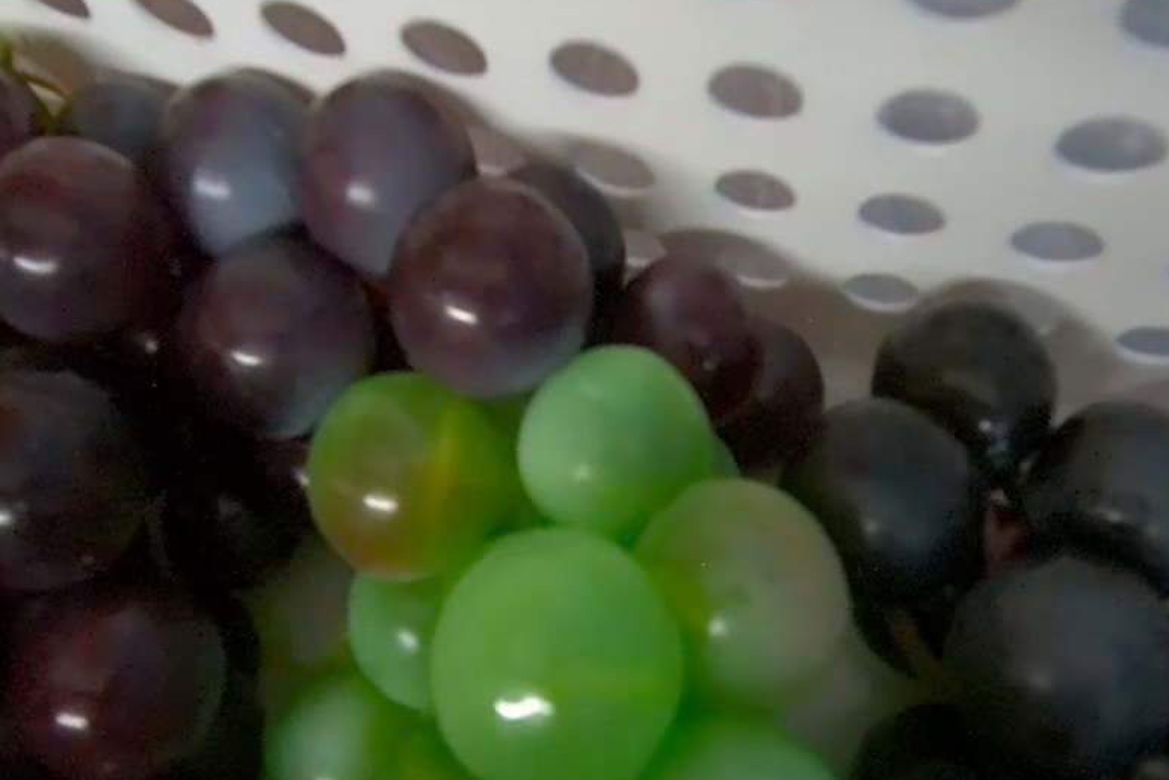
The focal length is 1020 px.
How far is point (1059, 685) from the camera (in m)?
0.085
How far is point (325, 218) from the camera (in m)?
0.103
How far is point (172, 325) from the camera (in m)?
0.104
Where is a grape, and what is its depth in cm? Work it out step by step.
Pixel: (556, 661)
Opposite edges: (456, 584), (656, 756)
Size in pixels = √((656 − 456)² + (756 − 584)²) = 264 px
Actual size ≈ 2.1 cm
Distance from the camera = focal length × actual size ÷ size in pixels = 1020 × 2.1 ÷ 264 = 8.1 cm
